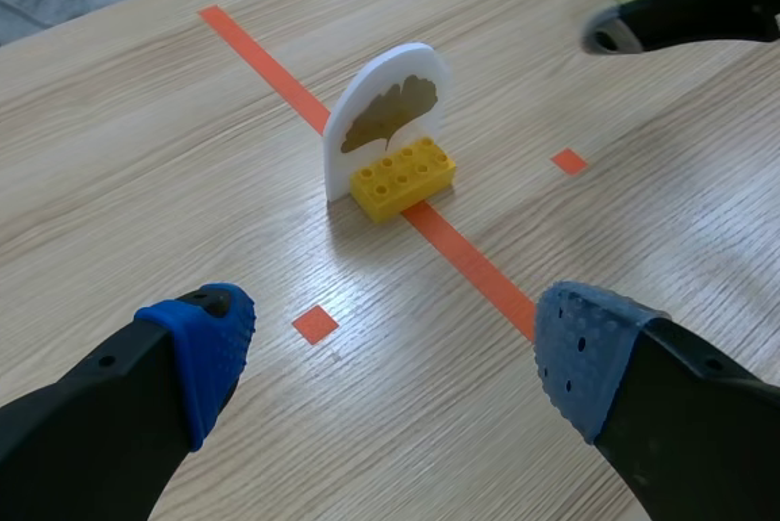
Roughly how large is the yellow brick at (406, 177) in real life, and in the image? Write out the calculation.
Real span ≈ 6.4 cm
Opposite edges: (357, 202), (448, 157)
Apparent span = √((448 - 357)² + (202 - 157)²) = 102 px
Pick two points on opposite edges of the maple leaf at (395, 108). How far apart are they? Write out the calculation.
Real span ≈ 6.6 cm
Opposite edges: (342, 152), (429, 81)
Apparent span = √((429 - 342)² + (152 - 81)²) = 112 px
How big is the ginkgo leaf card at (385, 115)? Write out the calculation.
Real span ≈ 9.4 cm
Opposite edges: (381, 56), (392, 214)
Apparent span = √((392 - 381)² + (214 - 56)²) = 158 px
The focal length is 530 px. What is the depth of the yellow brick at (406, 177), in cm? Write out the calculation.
Distance from the camera = focal length · real span / apparent span = 530 · 6.4 / 102 = 33.3 cm
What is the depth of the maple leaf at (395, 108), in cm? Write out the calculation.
Distance from the camera = focal length · real span / apparent span = 530 · 6.6 / 112 = 31.2 cm
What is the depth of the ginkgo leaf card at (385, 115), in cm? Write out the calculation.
Distance from the camera = focal length · real span / apparent span = 530 · 9.4 / 158 = 31.5 cm
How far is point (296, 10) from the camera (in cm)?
45.0
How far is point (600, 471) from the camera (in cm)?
25.9
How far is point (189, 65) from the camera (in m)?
0.418
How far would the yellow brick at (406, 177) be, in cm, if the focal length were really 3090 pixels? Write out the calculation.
Distance from the camera = focal length · real span / apparent span = 3090 · 6.4 / 102 = 193.9 cm
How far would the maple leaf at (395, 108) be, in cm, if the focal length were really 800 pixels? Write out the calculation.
Distance from the camera = focal length · real span / apparent span = 800 · 6.6 / 112 = 47.1 cm
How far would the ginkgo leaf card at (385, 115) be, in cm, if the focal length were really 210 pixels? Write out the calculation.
Distance from the camera = focal length · real span / apparent span = 210 · 9.4 / 158 = 12.5 cm
